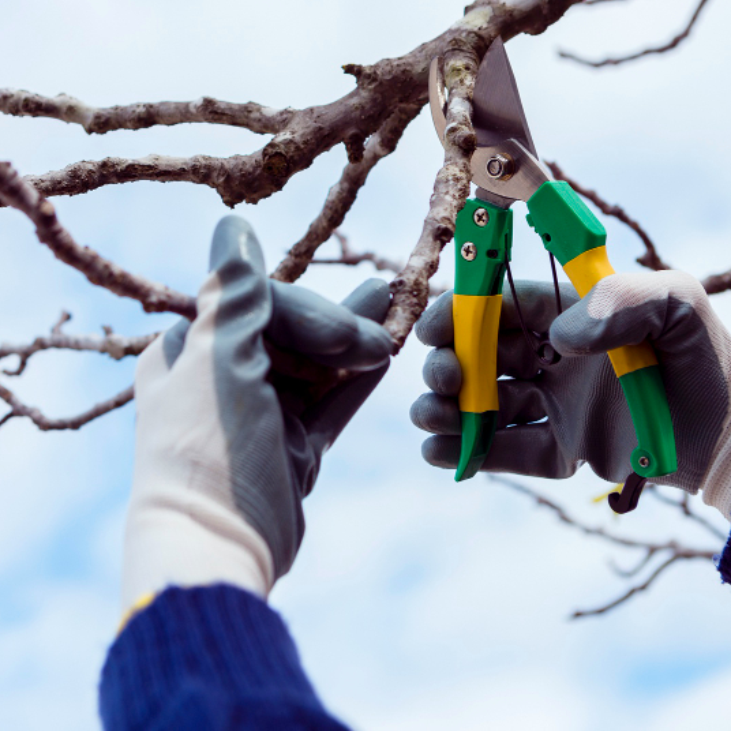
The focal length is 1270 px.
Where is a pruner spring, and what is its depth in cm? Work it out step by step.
Position in the image: (527, 332)
Endpoints: (510, 255), (544, 363)
Size in the image = sqrt((544 - 510)^2 + (363 - 255)^2) = 113 px
Physical size ≈ 5.1 cm
Depth = focal length * physical size / size in the image = 1270 * 5.1 / 113 = 57.3 cm
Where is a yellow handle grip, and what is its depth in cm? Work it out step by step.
Position in the image: (584, 284)
Endpoints: (580, 254), (637, 370)
Size in the image = sqrt((637 - 580)^2 + (370 - 254)^2) = 129 px
Physical size ≈ 5.4 cm
Depth = focal length * physical size / size in the image = 1270 * 5.4 / 129 = 53.2 cm
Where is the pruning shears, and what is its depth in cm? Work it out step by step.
Position in the image: (494, 255)
Endpoints: (437, 59), (613, 509)
Size in the image = sqrt((613 - 437)^2 + (509 - 59)^2) = 483 px
Physical size ≈ 20.5 cm
Depth = focal length * physical size / size in the image = 1270 * 20.5 / 483 = 53.9 cm
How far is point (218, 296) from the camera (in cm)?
43.7
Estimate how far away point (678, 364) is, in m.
0.544
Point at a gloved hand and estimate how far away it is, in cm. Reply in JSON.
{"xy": [593, 398], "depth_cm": 56.7}
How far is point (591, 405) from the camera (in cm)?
56.8
